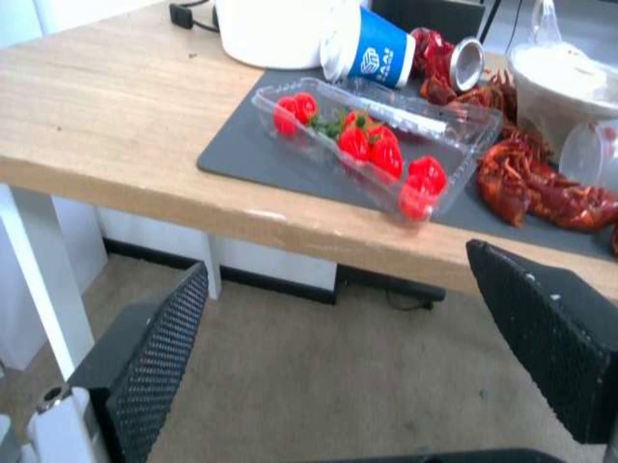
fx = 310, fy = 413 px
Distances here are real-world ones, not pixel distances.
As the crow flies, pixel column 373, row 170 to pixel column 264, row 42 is 28.7 centimeters.
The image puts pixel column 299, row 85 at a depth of 34.0 centimeters.
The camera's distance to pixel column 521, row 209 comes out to 24.4 centimeters.
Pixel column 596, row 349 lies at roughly 6.7 centimeters from the camera.
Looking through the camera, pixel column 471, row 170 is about 26.7 centimeters away.
